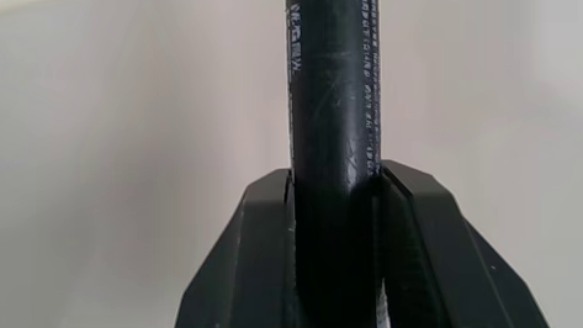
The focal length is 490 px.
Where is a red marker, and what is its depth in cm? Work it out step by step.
Pixel: (333, 64)
Endpoints: (290, 126), (380, 124)
Apparent size = √((380 - 290)² + (126 - 124)²) = 90 px
True size ≈ 1.7 cm
Distance from the camera = focal length · true size / apparent size = 490 · 1.7 / 90 = 9.3 cm
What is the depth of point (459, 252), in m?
0.066
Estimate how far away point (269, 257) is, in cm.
6.6
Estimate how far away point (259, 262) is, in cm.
6.6
